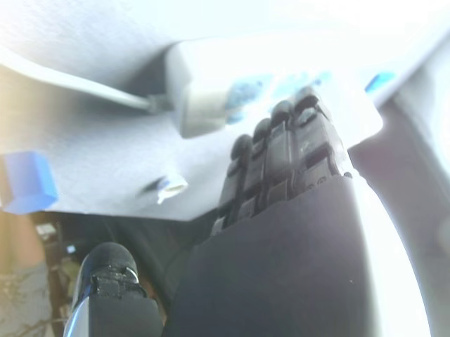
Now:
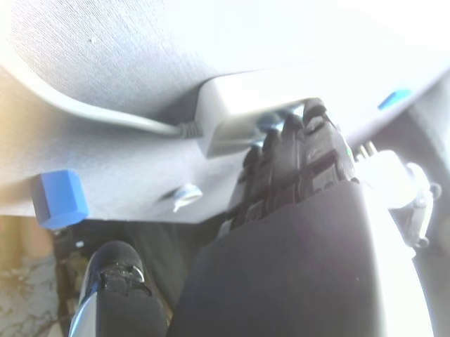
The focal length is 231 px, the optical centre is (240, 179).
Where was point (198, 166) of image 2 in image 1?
[179, 152]
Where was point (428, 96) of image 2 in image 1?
[412, 81]
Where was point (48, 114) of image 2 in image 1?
[3, 80]
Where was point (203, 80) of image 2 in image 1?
[168, 44]
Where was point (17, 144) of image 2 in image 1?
out of view
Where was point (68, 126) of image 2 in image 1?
[26, 96]
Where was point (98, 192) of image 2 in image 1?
[72, 180]
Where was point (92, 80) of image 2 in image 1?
[43, 38]
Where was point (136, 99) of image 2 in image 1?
[97, 65]
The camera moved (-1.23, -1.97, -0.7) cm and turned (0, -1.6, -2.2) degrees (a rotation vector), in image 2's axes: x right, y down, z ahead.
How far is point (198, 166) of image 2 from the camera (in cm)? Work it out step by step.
Same point in image 1: (179, 152)
Lens distortion: small
Without the rotation = (179, 152) rotated by (0, 1.6, 2.2) degrees = (187, 150)
Disparity in y = 150 - 166 = -16 px
Pixels from centre = 150 - 179 = -29 px
Depth = (focal length * move down - pixels from centre * move ahead) / disparity = (231 * (-1.97) - (-29) * (-0.7)) / (-16) = (-455.07 - 20.3) / (-16) = -475.37 / (-16) = 29.7 cm
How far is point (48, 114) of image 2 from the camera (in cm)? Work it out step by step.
Same point in image 1: (3, 80)
Lens distortion: too large to triangulate
Depth ≈ 12.1 cm
